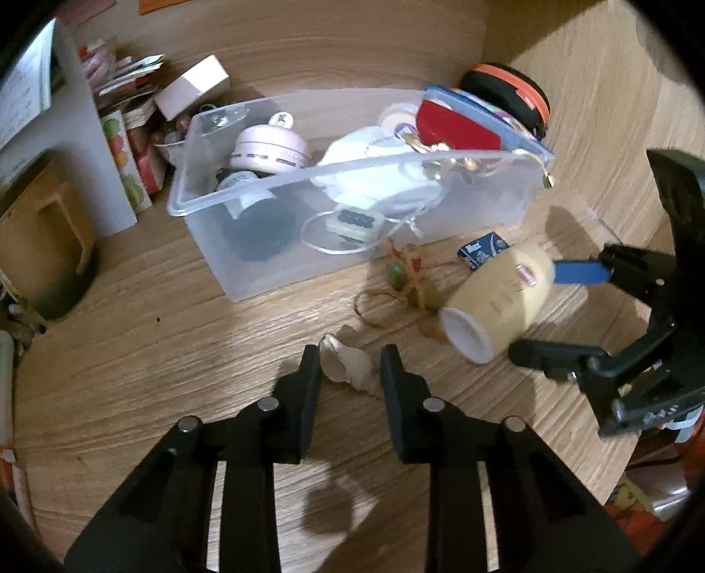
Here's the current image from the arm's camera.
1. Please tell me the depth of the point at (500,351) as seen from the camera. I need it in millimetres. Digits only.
123
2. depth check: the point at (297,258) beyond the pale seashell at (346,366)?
yes
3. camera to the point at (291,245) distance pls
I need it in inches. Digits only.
5.2
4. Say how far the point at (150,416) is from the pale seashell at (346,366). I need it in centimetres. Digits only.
10.9
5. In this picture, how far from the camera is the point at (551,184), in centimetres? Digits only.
14.7
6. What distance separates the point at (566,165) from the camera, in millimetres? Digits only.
286
